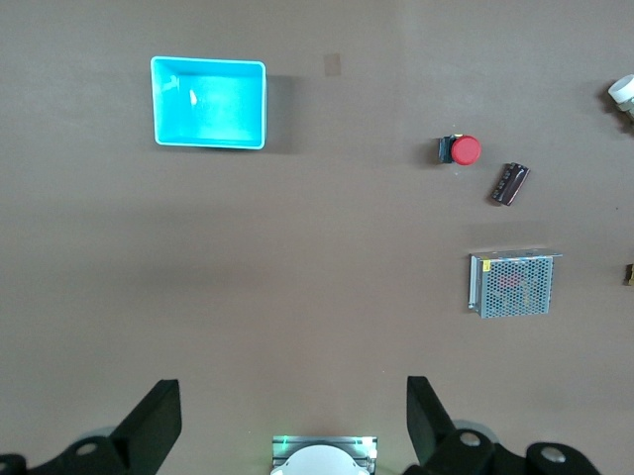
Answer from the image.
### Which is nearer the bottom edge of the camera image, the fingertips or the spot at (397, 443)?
The spot at (397, 443) is closer to the bottom edge than the fingertips.

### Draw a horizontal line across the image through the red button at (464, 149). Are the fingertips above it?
No.

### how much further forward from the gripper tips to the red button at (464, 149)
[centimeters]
Something like 35.5cm.

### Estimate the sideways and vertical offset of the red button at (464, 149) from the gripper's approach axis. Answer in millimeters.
It's 199mm right and 153mm up.

